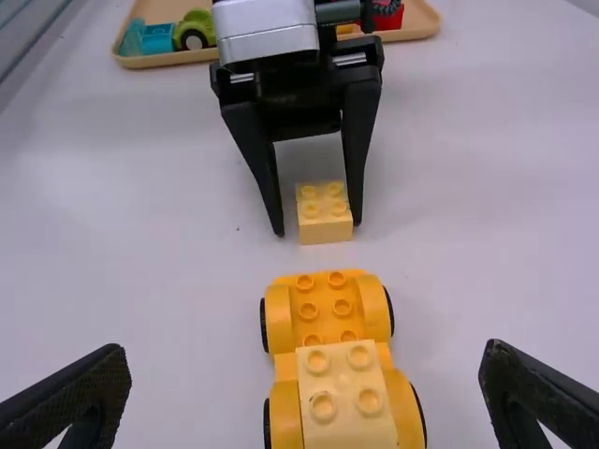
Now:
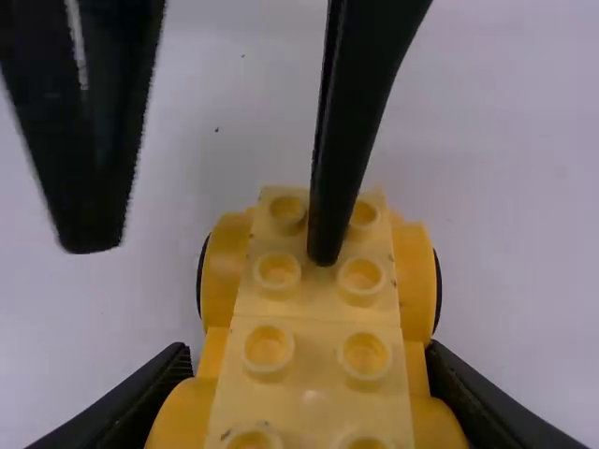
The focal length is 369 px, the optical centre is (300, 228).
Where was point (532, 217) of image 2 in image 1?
[451, 263]
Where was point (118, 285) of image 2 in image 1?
[203, 356]
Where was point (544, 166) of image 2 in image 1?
[455, 225]
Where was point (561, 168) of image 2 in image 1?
[465, 225]
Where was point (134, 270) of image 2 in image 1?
[210, 344]
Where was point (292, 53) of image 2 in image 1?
hidden
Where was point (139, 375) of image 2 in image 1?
on the gripper
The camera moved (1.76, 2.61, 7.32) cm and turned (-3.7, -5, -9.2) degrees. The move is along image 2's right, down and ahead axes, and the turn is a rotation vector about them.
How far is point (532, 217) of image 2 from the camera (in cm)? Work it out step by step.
Match in image 1: (451, 263)
Lens distortion: small
Corrected for the turn = (451, 263) rotated by (3.7, 5, 9.2) degrees = (483, 267)
Shift in y = 267 - 217 = 50 px
Pixels from centre = 267 - 228 = 39 px
Depth = (focal length * move down - pixels from centre * move ahead) / shift = (369 * 2.61 - 39 * 7.32) / 50 = (963.09 - 285.48) / 50 = 677.61 / 50 = 13.6 cm
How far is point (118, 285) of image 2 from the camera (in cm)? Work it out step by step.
Match in image 1: (203, 356)
Lens distortion: small
Corrected for the turn = (203, 356) rotated by (3.7, 5, 9.2) degrees = (222, 314)
Shift in x = 222 - 118 = 104 px
Pixels from centre = 222 - 300 = -78 px
Depth = (focal length * move right - pixels from centre * move ahead) / shift = (369 * 1.76 - (-78) * 7.32) / 104 = (649.44 - (-570.96)) / 104 = 1220.4 / 104 = 11.7 cm
